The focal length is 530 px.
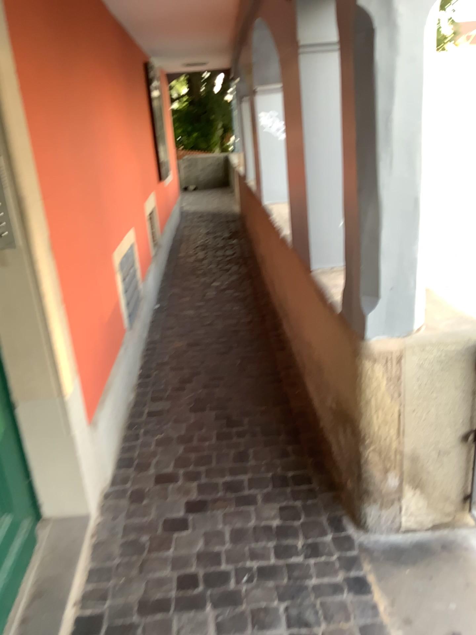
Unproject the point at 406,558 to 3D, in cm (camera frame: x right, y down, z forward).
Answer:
(58, 83, 181)

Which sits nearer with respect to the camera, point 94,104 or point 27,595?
point 27,595

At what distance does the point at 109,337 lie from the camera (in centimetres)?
276

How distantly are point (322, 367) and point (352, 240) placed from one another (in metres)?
0.78

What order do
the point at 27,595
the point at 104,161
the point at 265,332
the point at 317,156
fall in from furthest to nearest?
1. the point at 265,332
2. the point at 104,161
3. the point at 317,156
4. the point at 27,595

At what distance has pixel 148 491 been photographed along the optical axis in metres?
2.21

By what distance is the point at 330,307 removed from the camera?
206 centimetres

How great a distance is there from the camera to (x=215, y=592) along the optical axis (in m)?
1.70

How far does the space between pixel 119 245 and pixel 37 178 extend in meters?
1.60

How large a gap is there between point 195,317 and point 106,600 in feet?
8.40

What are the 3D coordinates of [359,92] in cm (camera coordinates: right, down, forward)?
(33, -62, 146)

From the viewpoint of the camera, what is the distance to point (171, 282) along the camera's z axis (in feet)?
16.4

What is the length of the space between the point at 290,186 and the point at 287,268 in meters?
0.84

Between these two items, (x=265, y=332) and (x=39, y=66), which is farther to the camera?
(x=265, y=332)

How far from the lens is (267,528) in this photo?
196cm

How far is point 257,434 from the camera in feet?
8.41

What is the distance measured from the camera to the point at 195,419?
2.71m

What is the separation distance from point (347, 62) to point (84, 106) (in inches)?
64.1

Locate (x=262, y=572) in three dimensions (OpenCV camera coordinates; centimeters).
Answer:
(8, 87, 177)

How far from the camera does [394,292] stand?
1620 mm

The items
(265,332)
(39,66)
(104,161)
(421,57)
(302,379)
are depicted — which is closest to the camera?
(421,57)

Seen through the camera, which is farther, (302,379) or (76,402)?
(302,379)

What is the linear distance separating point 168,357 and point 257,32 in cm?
246
